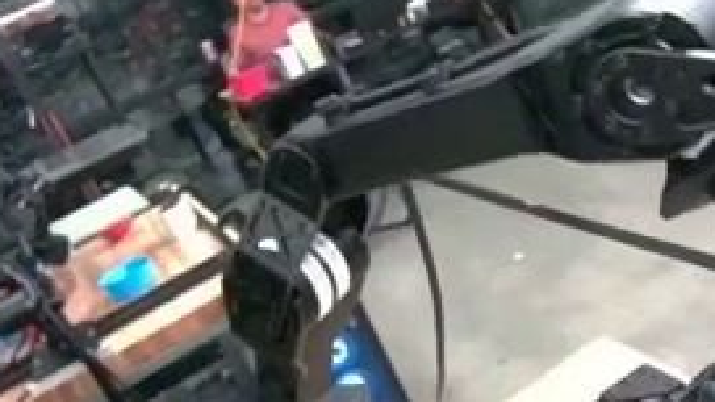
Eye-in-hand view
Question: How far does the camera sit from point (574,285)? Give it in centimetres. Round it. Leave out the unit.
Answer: 286

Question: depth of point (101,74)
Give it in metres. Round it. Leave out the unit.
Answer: 4.79

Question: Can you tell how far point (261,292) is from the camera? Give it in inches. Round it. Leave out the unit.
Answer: 18

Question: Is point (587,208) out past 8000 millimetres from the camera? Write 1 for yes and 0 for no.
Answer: 0

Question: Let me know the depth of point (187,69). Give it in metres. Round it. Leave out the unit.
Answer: 4.84

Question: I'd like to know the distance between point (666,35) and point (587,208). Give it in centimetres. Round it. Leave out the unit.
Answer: 320

